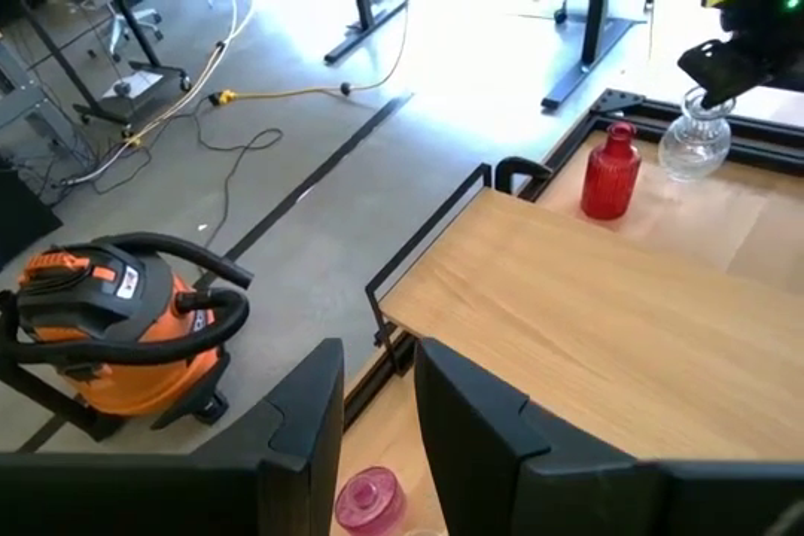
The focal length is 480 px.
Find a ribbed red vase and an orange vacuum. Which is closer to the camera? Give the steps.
Ribbed red vase: at (611, 171), depth: about 60.0 cm
Orange vacuum: at (130, 332), depth: about 129.0 cm
Depths: 60.0 < 129.0
Closer: ribbed red vase
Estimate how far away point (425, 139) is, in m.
2.18
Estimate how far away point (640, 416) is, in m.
0.36
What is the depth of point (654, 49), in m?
2.12
